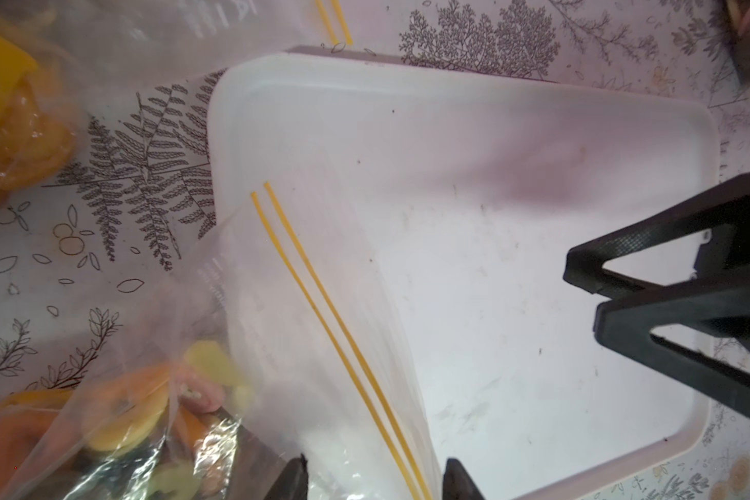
distance left right from fingers to the white tray located at (490,171)?
Best guess: 7.1cm to the right.

vertical gripper-frame offset to the white tray located at (490,171)?
Looks like 4.5cm up.

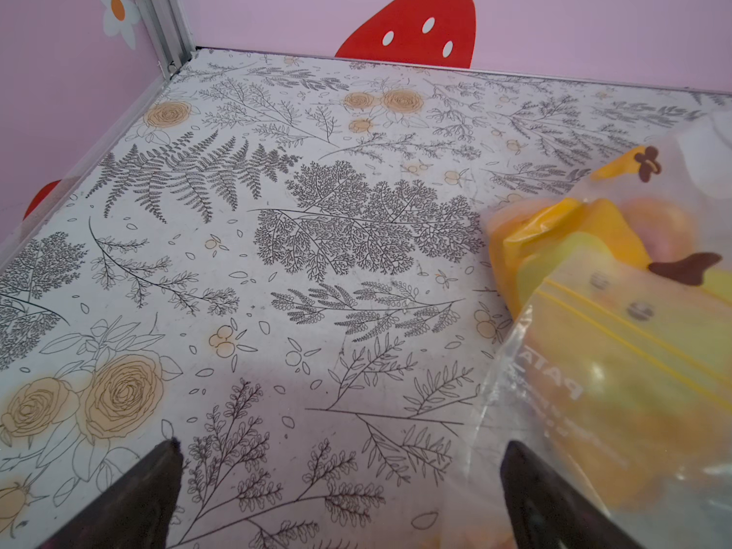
distance left right from fingers to the ziploc bag located at (660,395)?
Best guess: 11.6cm to the right.

